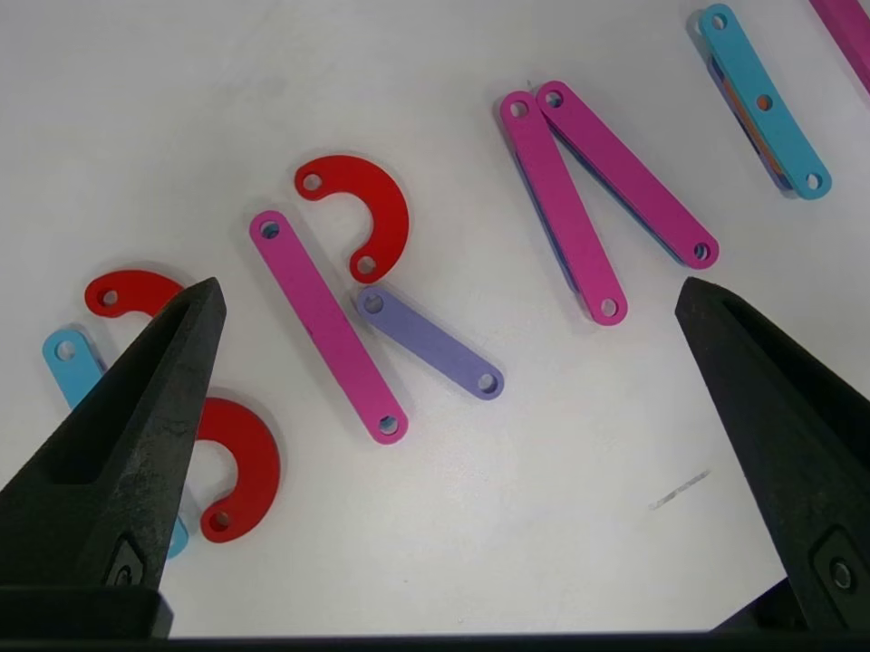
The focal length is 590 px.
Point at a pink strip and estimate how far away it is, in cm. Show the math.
Location: (276, 241)
Edges: (259, 214), (396, 440)
Apparent size = √((396 − 259)² + (440 − 214)²) = 264 px
Actual size ≈ 13.1 cm
Depth = focal length × actual size ÷ apparent size = 590 × 13.1 ÷ 264 = 29.3 cm
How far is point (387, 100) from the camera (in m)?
0.31
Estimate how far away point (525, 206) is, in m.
0.31
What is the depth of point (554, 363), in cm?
30.9
